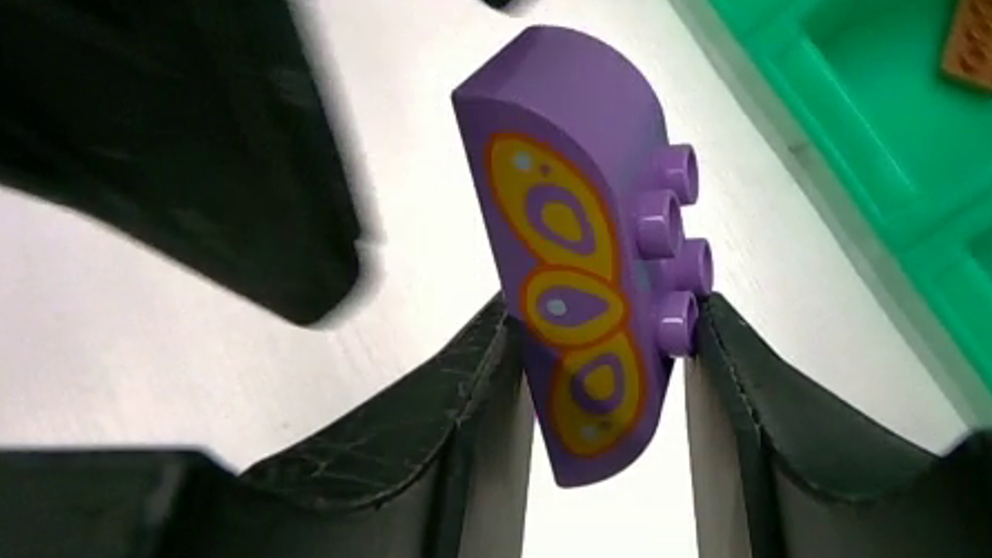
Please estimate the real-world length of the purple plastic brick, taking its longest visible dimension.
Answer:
2.4 inches
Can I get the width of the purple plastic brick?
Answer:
1.0 inches
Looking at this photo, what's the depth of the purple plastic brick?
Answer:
4.3 inches
